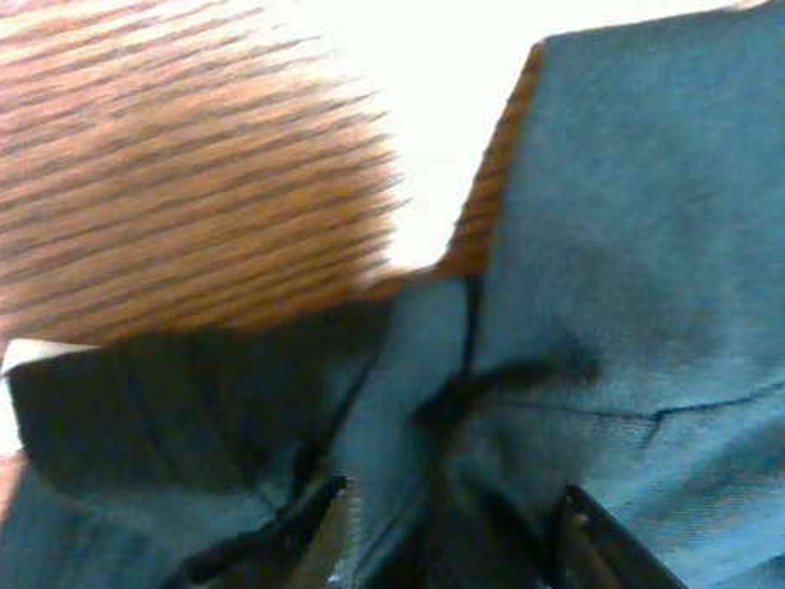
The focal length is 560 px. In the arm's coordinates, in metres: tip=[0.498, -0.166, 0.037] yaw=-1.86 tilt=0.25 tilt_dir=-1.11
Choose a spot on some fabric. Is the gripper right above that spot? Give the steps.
Fabric: pixel (714, 353)
Spot straight below the gripper: (439, 456)
Offset right in the picture ≈ 0.059 m
Offset up in the picture ≈ 0.018 m
Picture right, in the arm's axes = (cos(yaw), sin(yaw)) = (cos(-1.86), sin(-1.86)) = (-0.285, -0.958)
Picture up, in the arm's axes = (-sin(yaw), cos(yaw)) = (0.958, -0.285)
Move = offset right × picture right + offset up × picture up = 0.059 × (-0.285, -0.958) + 0.018 × (0.958, -0.285) = (0.000, -0.062) m
New position = tip + move = (0.498, -0.166) + (0.000, -0.062) = (0.498, -0.228) m
Distance to move = √(0.000² + (-0.062)²) = 0.062 m
Lined up (within 0.02 m)? 0.062 ≥ 0.02, so no
